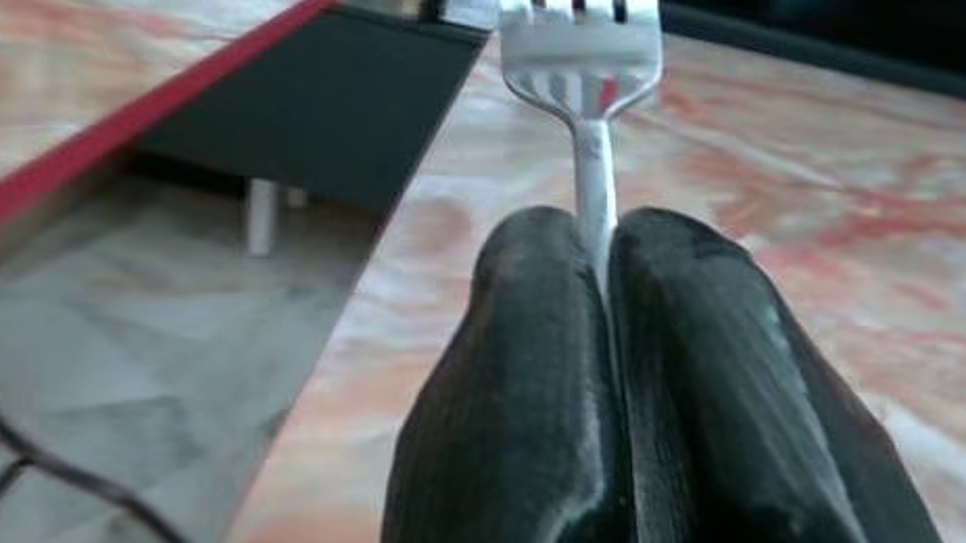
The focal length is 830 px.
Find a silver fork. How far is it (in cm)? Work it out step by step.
Pixel: (583, 63)
Edges: (504, 55), (660, 45)
Apparent span = √((660 - 504)² + (55 - 45)²) = 156 px
Physical span ≈ 2.3 cm
Depth = focal length × physical span / apparent span = 830 × 2.3 / 156 = 12.2 cm
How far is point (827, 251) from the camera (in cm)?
43.4
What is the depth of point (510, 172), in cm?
43.2
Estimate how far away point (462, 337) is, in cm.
7.5
